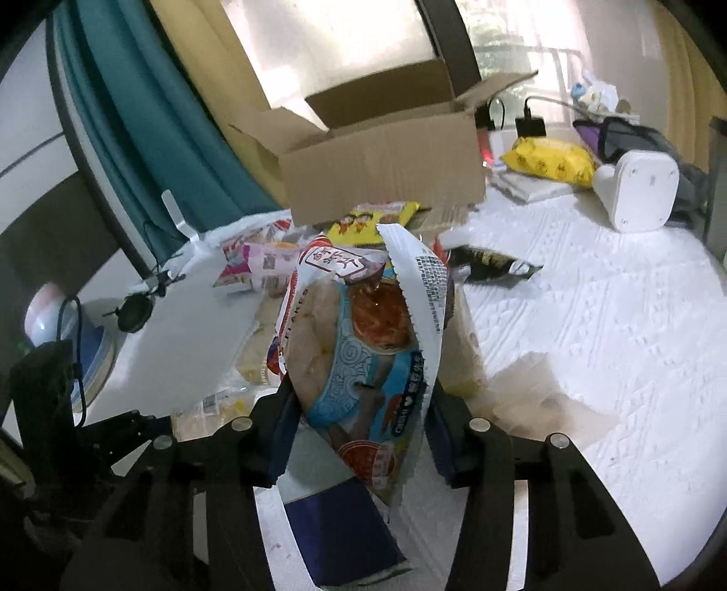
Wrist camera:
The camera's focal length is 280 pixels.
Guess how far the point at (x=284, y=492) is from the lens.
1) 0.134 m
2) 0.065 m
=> 1) 0.134 m
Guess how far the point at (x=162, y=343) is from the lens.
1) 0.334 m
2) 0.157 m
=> 1) 0.334 m
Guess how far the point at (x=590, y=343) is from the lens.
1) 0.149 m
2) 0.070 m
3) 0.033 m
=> 1) 0.149 m
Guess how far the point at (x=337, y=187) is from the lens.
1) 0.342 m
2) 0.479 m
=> 1) 0.342 m
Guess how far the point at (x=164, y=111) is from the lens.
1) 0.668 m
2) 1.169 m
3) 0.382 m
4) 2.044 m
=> 3) 0.382 m
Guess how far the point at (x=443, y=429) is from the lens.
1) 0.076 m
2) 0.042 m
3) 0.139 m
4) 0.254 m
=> 1) 0.076 m
